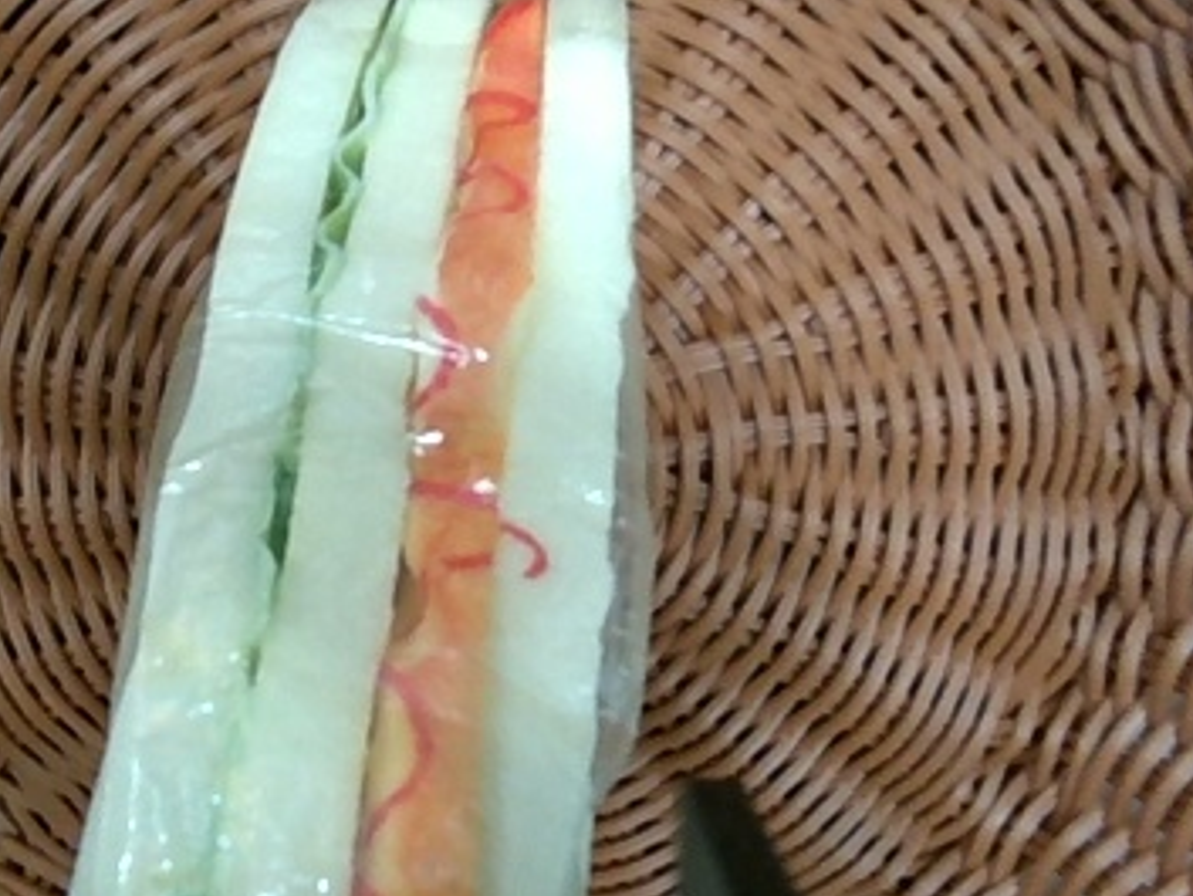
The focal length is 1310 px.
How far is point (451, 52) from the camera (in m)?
0.176
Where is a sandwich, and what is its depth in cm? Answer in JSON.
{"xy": [397, 647], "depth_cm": 13.3}
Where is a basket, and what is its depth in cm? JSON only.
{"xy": [1106, 241], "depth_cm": 20.7}
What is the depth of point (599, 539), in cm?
14.1
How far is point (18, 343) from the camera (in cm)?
21.7
